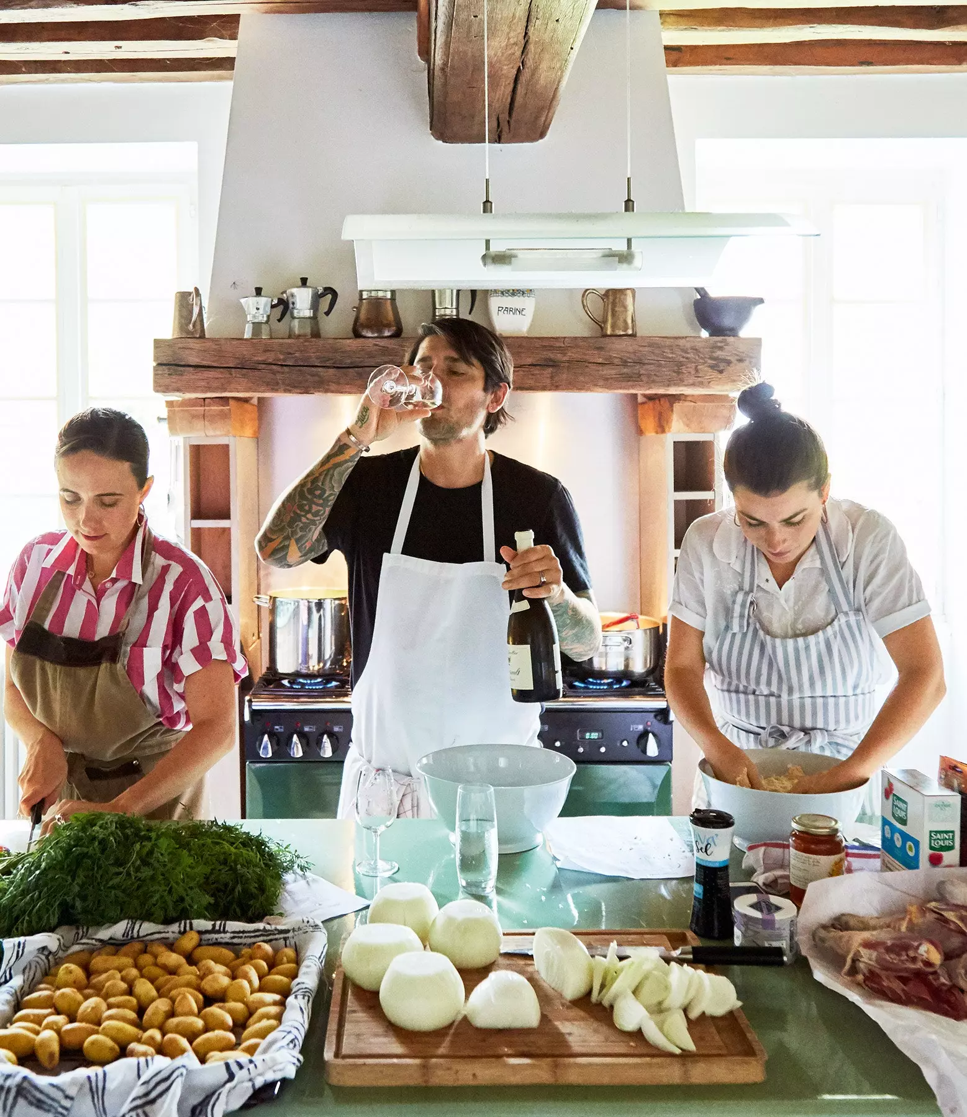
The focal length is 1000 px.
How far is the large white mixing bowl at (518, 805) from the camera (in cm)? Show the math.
Endpoints: (417, 770), (575, 770)
True span ≈ 28.3 cm
Span in pixels = 575 − 417 = 158 px
Distance from the camera = focal length × true span / span in pixels = 1000 × 28.3 / 158 = 179.1 cm
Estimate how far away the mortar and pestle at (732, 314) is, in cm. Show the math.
Endpoints: (694, 290), (763, 301)
True span ≈ 24.9 cm
Span in pixels = √((763 − 694)² + (301 − 290)²) = 70 px
Distance from the camera = focal length × true span / span in pixels = 1000 × 24.9 / 70 = 355.7 cm
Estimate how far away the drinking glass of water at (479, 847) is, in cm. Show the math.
Endpoints: (477, 784), (477, 896)
True span ≈ 17.1 cm
Span in pixels = 896 − 784 = 112 px
Distance from the camera = focal length × true span / span in pixels = 1000 × 17.1 / 112 = 152.7 cm
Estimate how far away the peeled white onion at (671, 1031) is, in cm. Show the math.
Endpoints: (672, 1008), (686, 1051)
True span ≈ 5.1 cm
Span in pixels = √((686 − 672)² + (1051 − 1008)²) = 45 px
Distance from the camera = focal length × true span / span in pixels = 1000 × 5.1 / 45 = 113.3 cm
